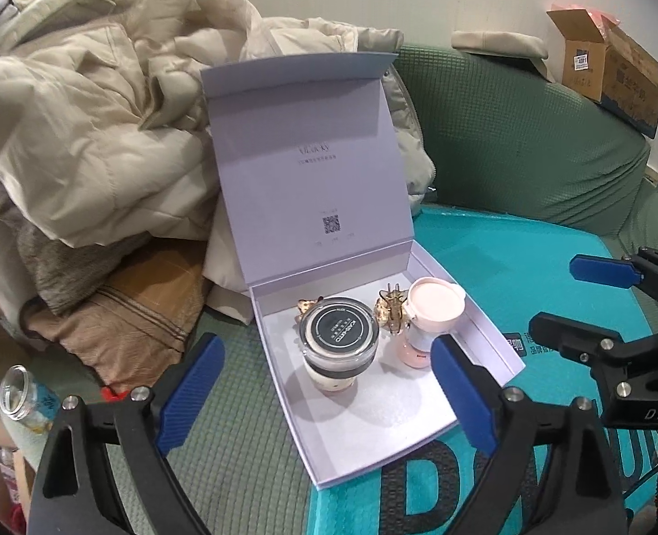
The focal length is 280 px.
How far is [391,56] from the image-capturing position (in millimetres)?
248

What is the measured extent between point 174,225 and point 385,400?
301mm

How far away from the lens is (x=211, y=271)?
311mm

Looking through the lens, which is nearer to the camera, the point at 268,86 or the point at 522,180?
the point at 268,86

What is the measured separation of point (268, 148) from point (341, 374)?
0.238 metres

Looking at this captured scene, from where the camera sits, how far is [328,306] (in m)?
0.236

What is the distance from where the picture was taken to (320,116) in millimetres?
288

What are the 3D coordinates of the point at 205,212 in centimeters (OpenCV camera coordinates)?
(-15.2, -6.7, 31.3)

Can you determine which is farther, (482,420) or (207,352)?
(207,352)

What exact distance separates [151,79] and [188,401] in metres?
0.277

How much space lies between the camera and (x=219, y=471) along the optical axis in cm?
20.3

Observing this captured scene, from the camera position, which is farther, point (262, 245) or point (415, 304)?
point (262, 245)

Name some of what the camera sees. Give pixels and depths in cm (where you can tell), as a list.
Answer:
- pink lid [435, 307]: 24.2 cm
- white gift box [374, 455]
- teal padded mailer [520, 273]: 38.2 cm
- glass jar [24, 396]
- green sofa [520, 136]: 41.8 cm
- black lid [339, 339]: 21.2 cm

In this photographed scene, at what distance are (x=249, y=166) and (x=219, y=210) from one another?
0.063 m

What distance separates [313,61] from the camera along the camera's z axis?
0.776 feet

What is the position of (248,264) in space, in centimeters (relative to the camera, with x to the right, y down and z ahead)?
(-8.8, -0.3, 29.8)

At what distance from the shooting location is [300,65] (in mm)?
240

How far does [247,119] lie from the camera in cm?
26.6
